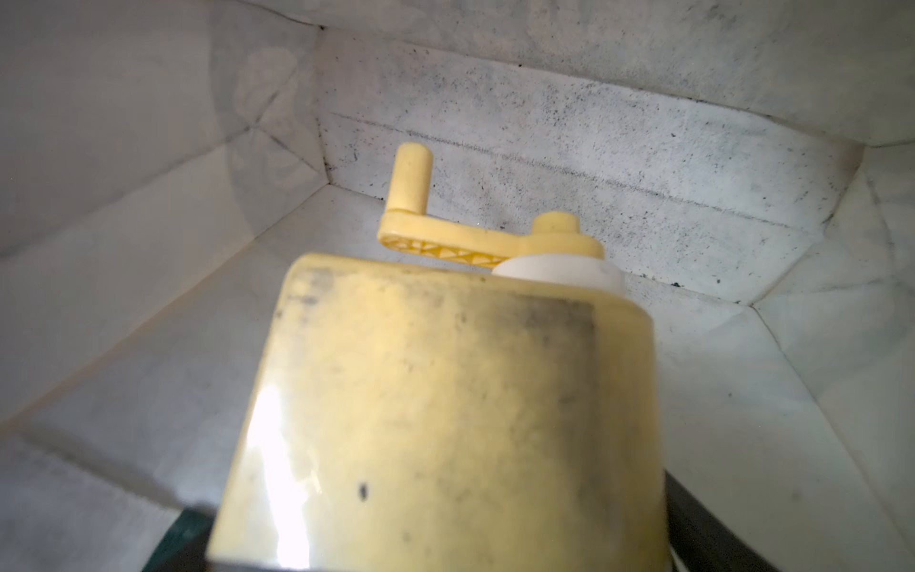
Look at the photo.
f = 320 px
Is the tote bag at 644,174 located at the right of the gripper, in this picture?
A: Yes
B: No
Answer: A
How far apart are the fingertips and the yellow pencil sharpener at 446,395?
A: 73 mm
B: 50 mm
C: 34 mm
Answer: B
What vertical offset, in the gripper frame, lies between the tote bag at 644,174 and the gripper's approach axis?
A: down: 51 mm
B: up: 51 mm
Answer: B
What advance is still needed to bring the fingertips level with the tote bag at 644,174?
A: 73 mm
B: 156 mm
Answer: B
